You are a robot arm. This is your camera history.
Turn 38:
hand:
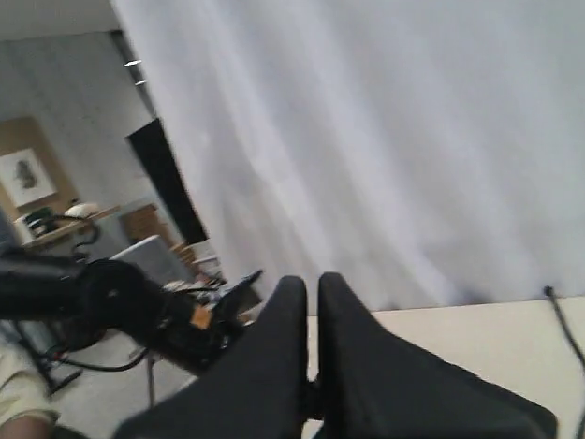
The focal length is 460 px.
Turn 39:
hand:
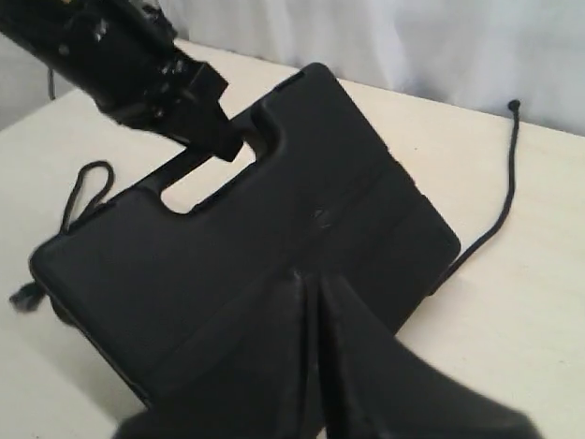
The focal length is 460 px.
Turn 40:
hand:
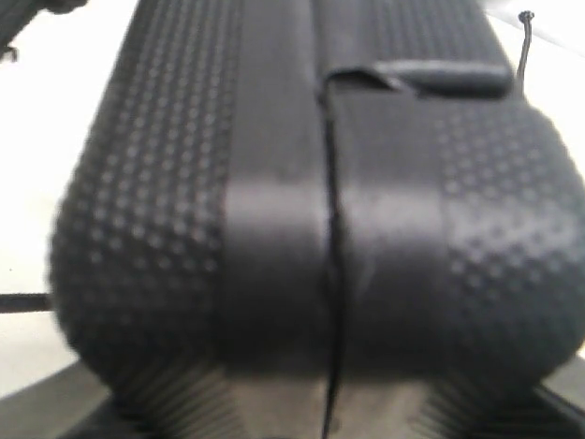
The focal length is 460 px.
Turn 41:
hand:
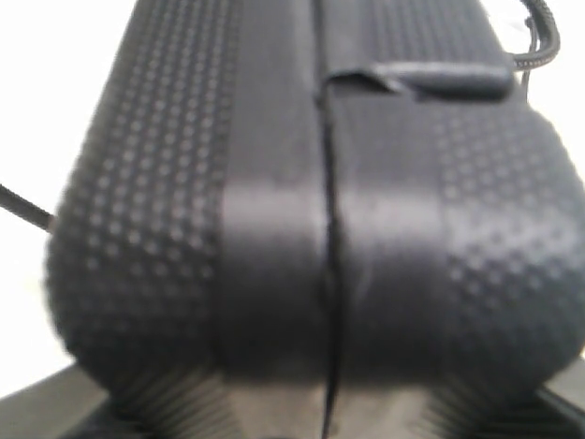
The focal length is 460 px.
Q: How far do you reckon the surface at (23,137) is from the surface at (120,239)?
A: about 0.32 m
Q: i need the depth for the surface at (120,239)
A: about 0.04 m
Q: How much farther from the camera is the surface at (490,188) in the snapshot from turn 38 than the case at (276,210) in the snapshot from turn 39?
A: 0.36 m
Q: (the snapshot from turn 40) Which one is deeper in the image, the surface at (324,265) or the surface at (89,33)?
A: the surface at (89,33)
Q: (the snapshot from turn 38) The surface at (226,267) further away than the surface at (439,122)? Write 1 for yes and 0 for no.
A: 1
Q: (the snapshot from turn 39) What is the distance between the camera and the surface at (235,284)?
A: about 0.31 m
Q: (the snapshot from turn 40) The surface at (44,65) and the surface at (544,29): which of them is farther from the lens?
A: the surface at (544,29)
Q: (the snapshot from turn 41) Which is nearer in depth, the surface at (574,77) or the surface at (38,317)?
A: the surface at (38,317)
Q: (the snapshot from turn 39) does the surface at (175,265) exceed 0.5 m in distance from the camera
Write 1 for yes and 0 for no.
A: 0
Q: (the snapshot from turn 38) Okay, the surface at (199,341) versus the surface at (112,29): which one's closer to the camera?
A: the surface at (199,341)
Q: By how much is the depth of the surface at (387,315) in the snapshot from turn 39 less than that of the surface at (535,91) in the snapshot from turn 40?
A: 0.11 m
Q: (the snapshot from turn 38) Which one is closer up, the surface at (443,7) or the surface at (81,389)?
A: the surface at (443,7)
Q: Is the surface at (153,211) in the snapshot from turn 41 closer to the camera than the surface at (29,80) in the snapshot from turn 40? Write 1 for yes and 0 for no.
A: 1
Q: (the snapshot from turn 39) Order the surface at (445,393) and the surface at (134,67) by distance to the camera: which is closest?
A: the surface at (445,393)
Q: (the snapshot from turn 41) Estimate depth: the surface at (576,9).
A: about 0.49 m
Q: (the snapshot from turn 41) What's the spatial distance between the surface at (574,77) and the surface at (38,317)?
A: about 0.56 m
